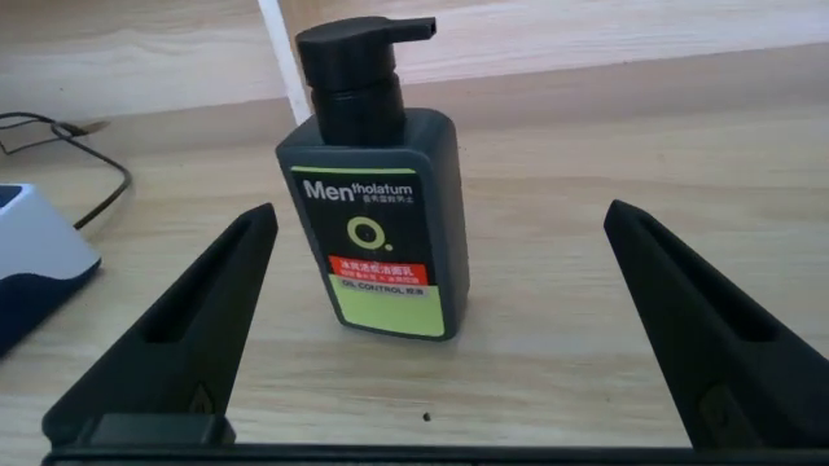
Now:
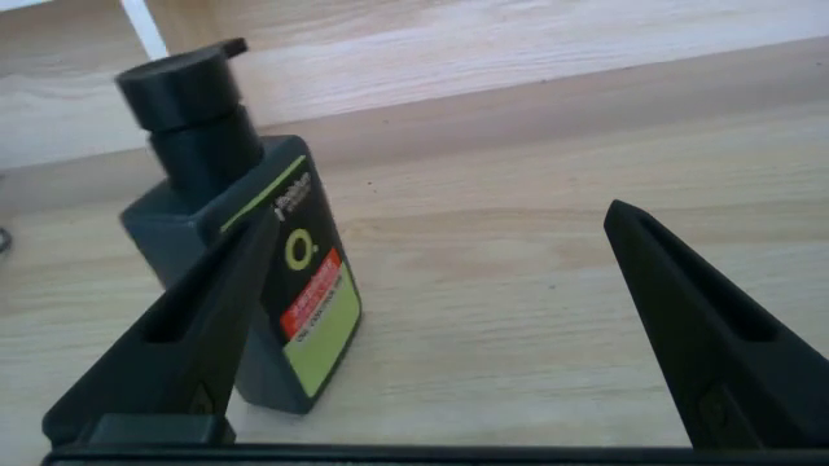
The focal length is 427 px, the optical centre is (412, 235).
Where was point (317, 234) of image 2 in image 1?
moved
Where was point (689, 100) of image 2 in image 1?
[780, 88]
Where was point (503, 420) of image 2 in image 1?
[600, 348]
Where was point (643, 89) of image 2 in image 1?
[730, 76]
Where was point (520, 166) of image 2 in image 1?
[604, 141]
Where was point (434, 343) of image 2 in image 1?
[532, 285]
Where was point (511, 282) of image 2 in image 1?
[601, 241]
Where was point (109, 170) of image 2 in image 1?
[205, 122]
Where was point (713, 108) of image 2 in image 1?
[806, 97]
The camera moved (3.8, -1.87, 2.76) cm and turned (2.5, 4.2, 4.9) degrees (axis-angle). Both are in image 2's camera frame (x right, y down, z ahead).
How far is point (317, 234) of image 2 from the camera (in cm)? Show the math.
In image 1: it moved, so can't triangulate
Depth by eye ≈ 16.5 cm
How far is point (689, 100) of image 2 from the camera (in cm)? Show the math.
In image 1: (780, 88)
Lens distortion: small
Without the rotation = (780, 88) rotated by (-2.5, -4.2, -4.9) degrees = (712, 89)
Parallax in x = 712 - 689 = 23 px
Pixels from centre = 712 - 412 = 300 px
Depth = (focal length · move right - pixels from centre · move ahead) / parallax = (427 · 3.8 - 300 · 2.76) / 23 = (1622.6 - 828) / 23 = 794.6 / 23 = 34.5 cm
